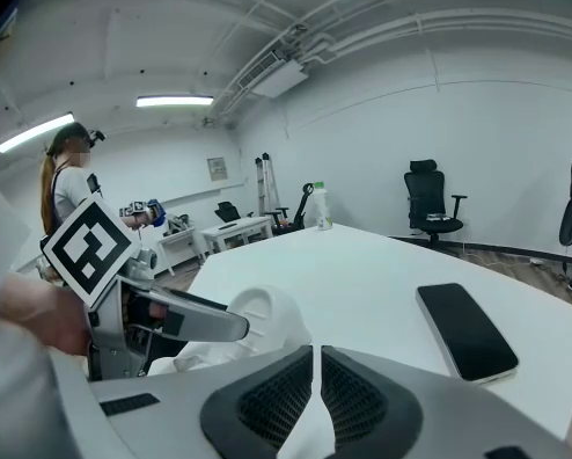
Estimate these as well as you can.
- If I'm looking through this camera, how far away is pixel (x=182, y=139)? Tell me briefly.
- Depth: 3.562 m.
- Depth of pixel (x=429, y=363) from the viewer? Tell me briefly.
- 0.114 m from the camera.
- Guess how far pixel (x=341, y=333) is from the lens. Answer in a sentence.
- That's 0.202 m.
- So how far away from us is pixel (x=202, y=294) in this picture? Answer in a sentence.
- I'd say 0.410 m.
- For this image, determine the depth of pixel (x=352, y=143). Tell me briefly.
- 2.440 m from the camera.
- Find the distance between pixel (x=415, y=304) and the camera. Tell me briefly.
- Estimated at 0.207 m.
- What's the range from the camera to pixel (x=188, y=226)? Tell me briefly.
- 3.674 m.
